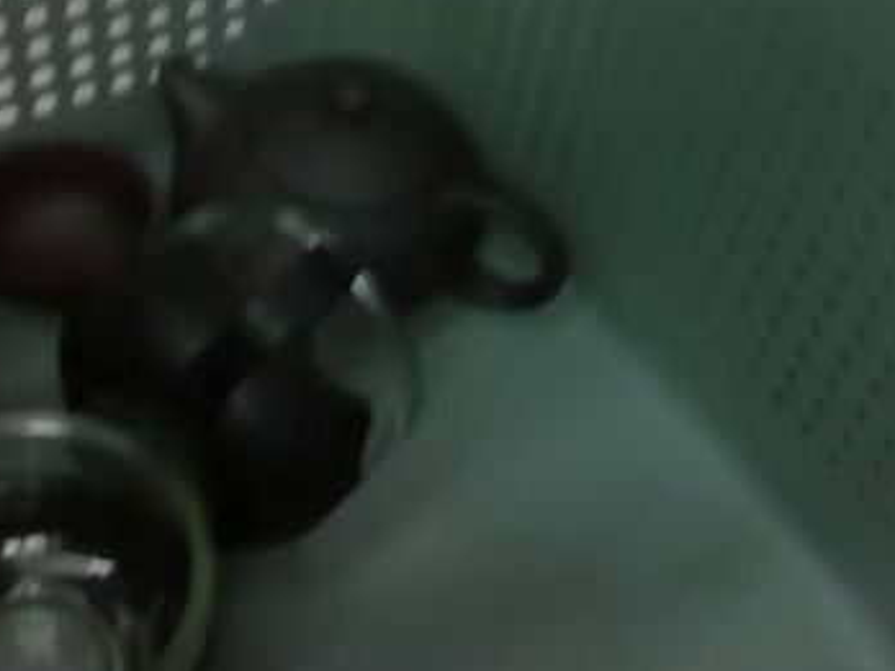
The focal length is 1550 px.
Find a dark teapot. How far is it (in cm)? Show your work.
Location: (345, 142)
Opposite edges: (160, 86), (566, 267)
Size in pixels = sqrt((566 - 160)^2 + (267 - 86)^2) = 445 px
Actual size ≈ 11.5 cm
Distance from the camera = focal length * actual size / size in pixels = 1550 * 11.5 / 445 = 40.1 cm
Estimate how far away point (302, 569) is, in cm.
36.2
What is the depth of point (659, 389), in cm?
41.8
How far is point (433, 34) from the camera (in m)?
0.431
